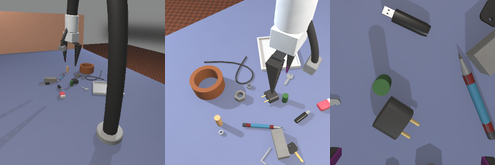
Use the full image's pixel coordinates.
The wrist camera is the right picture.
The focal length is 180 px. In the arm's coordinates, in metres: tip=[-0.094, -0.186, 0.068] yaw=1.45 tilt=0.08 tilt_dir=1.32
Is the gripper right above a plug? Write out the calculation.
Plug: pixel (394, 119)
Spot straight below the gripper: (405, 93)
Offset right in the picture ≈ -0.011 m
Offset up in the picture ≈ -0.023 m
Picture right, in the arm's axes = (cos(yaw), sin(yaw)) = (cos(1.45), sin(1.45)) = (0.121, 0.993)
Picture up, in the arm's axes = (-sin(yaw), cos(yaw)) = (-0.993, 0.121)
Move = offset right · picture right + offset up · picture up = -0.011 · (0.121, 0.993) + (-0.023) · (-0.993, 0.121) = (0.022, -0.014) m
Goal = tip + move = (-0.094, -0.186) + (0.022, -0.014) = (-0.072, -0.200) m
Distance to move = √(0.022² + (-0.014)²) = 0.026 m
Lined up (within 0.02 m)? 0.026 ≥ 0.02, so no
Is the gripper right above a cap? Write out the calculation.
Cap: pixel (382, 85)
Spot straight below the gripper: (405, 93)
Offset right in the picture ≈ -0.024 m
Offset up in the picture ≈ 0.017 m
Picture right, in the arm's axes = (cos(yaw), sin(yaw)) = (cos(1.45), sin(1.45)) = (0.121, 0.993)
Picture up, in the arm's axes = (-sin(yaw), cos(yaw)) = (-0.993, 0.121)
Move = offset right · picture right + offset up · picture up = -0.024 · (0.121, 0.993) + 0.017 · (-0.993, 0.121) = (-0.020, -0.022) m
Goal = tip + move = (-0.094, -0.186) + (-0.020, -0.022) = (-0.114, -0.208) m
Distance to move = √((-0.020)² + (-0.022)²) = 0.030 m
Lined up (within 0.02 m)? 0.030 ≥ 0.02, so no
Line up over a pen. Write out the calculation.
Pen: pixel (477, 100)
Spot straight below the gripper: (405, 93)
Offset right in the picture ≈ 0.084 m
Offset up in the picture ≈ -0.002 m
Picture right, in the arm's axes = (cos(yaw), sin(yaw)) = (cos(1.45), sin(1.45)) = (0.121, 0.993)
Picture up, in the arm's axes = (-sin(yaw), cos(yaw)) = (-0.993, 0.121)
Move = offset right · picture right + offset up · picture up = 0.084 · (0.121, 0.993) + (-0.002) · (-0.993, 0.121) = (0.012, 0.083) m
Goal = tip + move = (-0.094, -0.186) + (0.012, 0.083) = (-0.082, -0.103) m
Distance to move = √(0.012² + 0.083²) = 0.084 m
Already lined up (within 0.02 m)? 0.084 ≥ 0.02, so no
